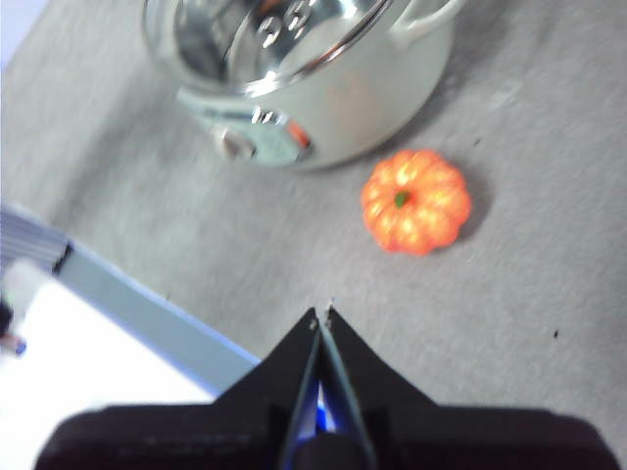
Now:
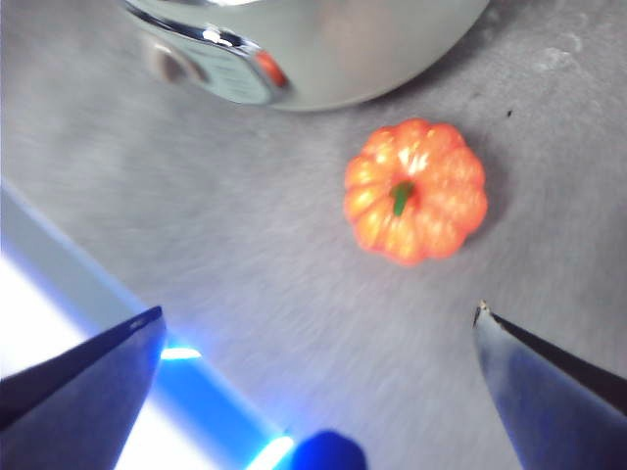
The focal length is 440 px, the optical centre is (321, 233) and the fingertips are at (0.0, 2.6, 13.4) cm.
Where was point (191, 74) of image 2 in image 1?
[245, 152]
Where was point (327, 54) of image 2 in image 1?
[334, 115]
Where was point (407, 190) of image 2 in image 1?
[405, 194]
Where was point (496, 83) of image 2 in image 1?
[463, 124]
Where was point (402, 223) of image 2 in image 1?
[406, 220]
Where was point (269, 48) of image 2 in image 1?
[296, 117]
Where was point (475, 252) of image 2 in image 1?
[473, 242]
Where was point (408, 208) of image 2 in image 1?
[409, 207]
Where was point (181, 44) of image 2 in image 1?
[237, 128]
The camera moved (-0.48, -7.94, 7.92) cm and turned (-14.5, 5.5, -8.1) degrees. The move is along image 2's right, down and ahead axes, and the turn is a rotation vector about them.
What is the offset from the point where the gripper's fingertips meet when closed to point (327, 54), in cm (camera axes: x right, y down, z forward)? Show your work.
In image 1: (334, 115)
Lens distortion: small
With the camera's turn undone = (334, 115) rotated by (14.5, -5.5, 8.1) degrees = (318, -15)
Shift in y = -15 - 54 = -69 px
Pixels from centre = -15 - 233 = -248 px
Depth = (focal length * move down - pixels from centre * move ahead) / shift = (440 * (-7.94) - (-248) * 7.92) / (-69) = (-3493.6 - (-1964.16)) / (-69) = -1529.44 / (-69) = 22.2 cm
Right of the camera = (x - centre x) * depth / focal length = (327 - 321) * 22.2 / 440 = 0.3 cm
Down from the camera = (y - centre y) * depth / focal length = (54 - 233) * 22.2 / 440 = -9.0 cm
Offset = (right, down, depth) - fingertips = (0.3, -9.0, 22.2) - (0.0, 2.6, 13.4) = (0.3, -11.6, 8.8) cm
Would the fingertips close on that exact spot? no
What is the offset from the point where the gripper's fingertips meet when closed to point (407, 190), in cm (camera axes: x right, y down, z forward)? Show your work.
In image 1: (405, 194)
Lens distortion: small
With the camera's turn undone = (405, 194) rotated by (14.5, -5.5, 8.1) degrees = (378, 88)
Shift in y = 88 - 190 = -102 px
Pixels from centre = 88 - 233 = -145 px
Depth = (focal length * move down - pixels from centre * move ahead) / shift = (440 * (-7.94) - (-145) * 7.92) / (-102) = (-3493.6 - (-1148.4)) / (-102) = -2345.2 / (-102) = 23.0 cm
Right of the camera = (x - centre x) * depth / focal length = (407 - 321) * 23.0 / 440 = 4.5 cm
Down from the camera = (y - centre y) * depth / focal length = (190 - 233) * 23.0 / 440 = -2.2 cm
Offset = (right, down, depth) - fingertips = (4.5, -2.2, 23.0) - (0.0, 2.6, 13.4) = (4.5, -4.8, 9.6) cm
Would the fingertips close on that exact spot? no
